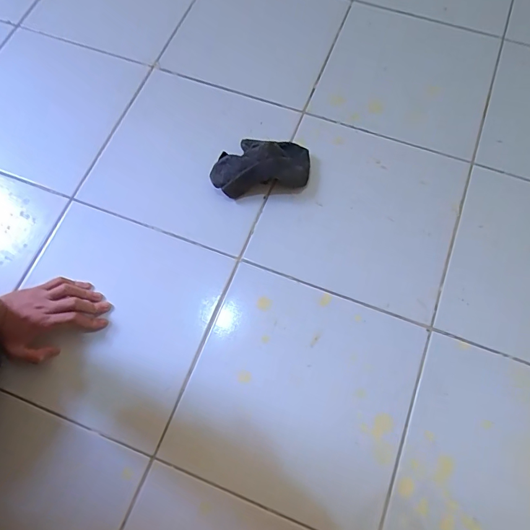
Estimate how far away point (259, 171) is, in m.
0.62
